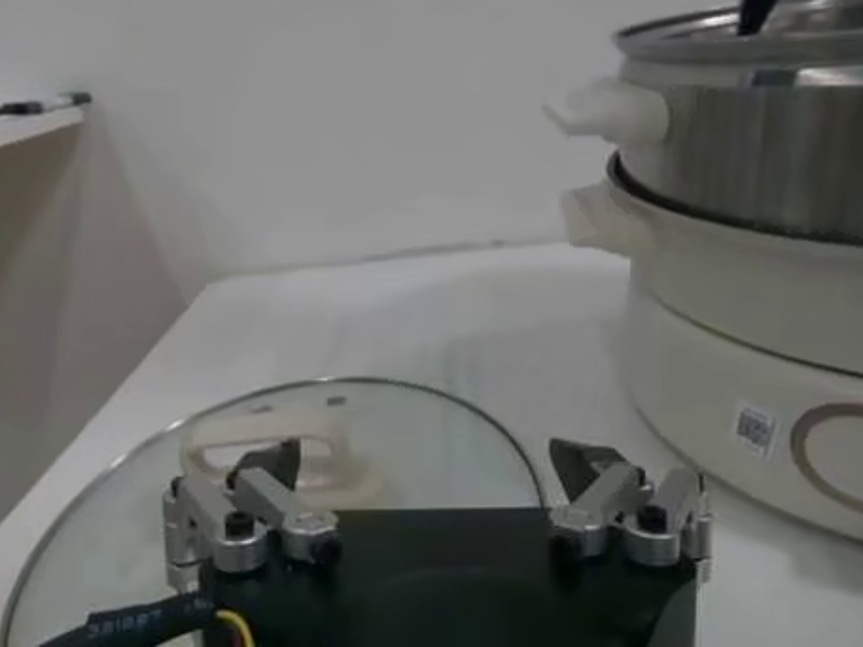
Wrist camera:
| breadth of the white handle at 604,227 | 3.9 centimetres |
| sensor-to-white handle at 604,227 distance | 32.6 centimetres |
